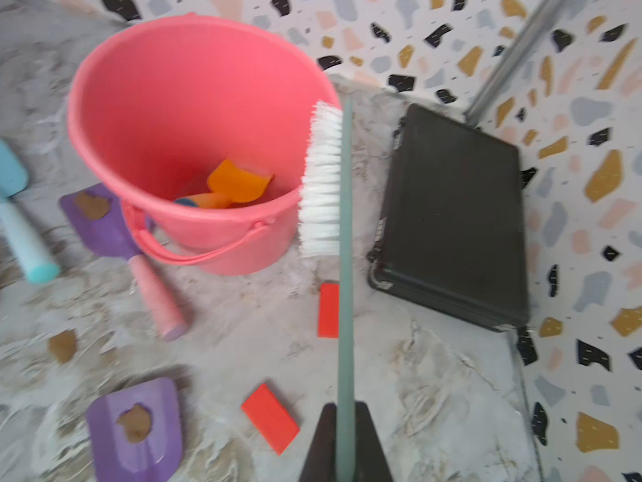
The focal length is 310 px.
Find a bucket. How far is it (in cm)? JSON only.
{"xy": [153, 94], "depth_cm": 29.4}
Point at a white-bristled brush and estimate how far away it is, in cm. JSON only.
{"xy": [321, 178], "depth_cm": 12.1}
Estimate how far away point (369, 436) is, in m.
0.08
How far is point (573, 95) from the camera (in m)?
0.44
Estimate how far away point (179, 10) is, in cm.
51.2
